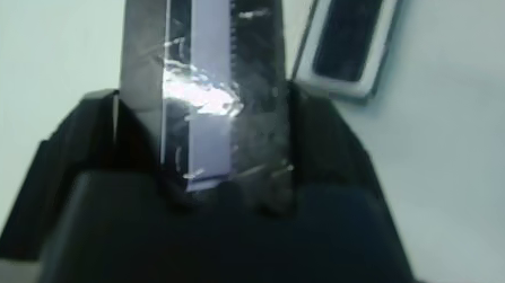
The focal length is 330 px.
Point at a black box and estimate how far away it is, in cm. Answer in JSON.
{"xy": [203, 60], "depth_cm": 9.8}
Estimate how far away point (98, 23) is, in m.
0.30
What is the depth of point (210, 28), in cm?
10.0
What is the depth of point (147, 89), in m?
0.10
